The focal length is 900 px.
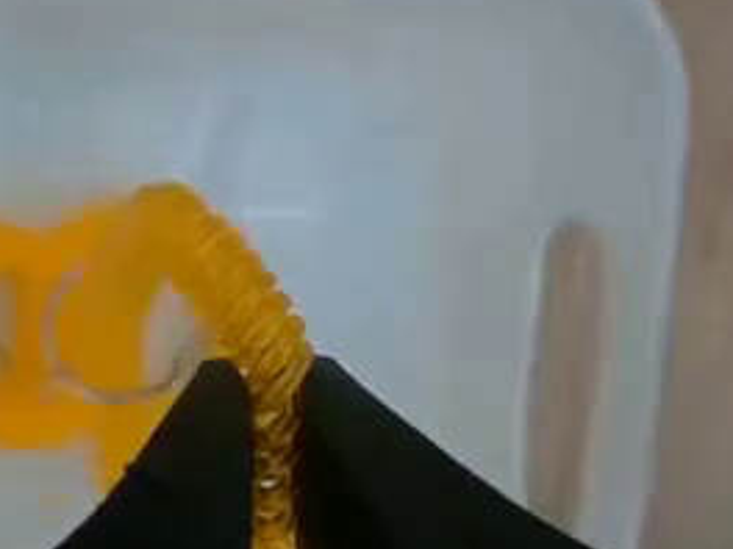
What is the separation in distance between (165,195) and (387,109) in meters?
0.056

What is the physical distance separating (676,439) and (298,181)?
0.387ft

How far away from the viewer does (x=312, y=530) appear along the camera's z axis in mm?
88

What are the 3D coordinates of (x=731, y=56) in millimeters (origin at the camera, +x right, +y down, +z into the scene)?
(88, -55, 245)

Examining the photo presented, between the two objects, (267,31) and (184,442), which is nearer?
(184,442)

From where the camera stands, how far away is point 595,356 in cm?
23.8

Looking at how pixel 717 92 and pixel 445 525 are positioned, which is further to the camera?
pixel 717 92

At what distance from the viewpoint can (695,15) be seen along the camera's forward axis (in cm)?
24.0

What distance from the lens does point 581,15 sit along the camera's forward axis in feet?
0.737

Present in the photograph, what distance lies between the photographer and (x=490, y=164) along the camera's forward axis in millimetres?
222

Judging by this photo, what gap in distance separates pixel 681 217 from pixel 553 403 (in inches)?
2.22

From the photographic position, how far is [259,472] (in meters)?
0.091

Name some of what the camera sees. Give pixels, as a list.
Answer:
- orange spring keychain (226, 284)

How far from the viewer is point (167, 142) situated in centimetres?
19.6

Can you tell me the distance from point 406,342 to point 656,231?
0.230ft

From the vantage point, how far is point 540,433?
0.235 meters

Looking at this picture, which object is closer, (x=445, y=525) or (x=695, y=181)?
(x=445, y=525)

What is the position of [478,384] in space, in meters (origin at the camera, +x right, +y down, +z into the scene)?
(0.025, 0.026, 0.226)
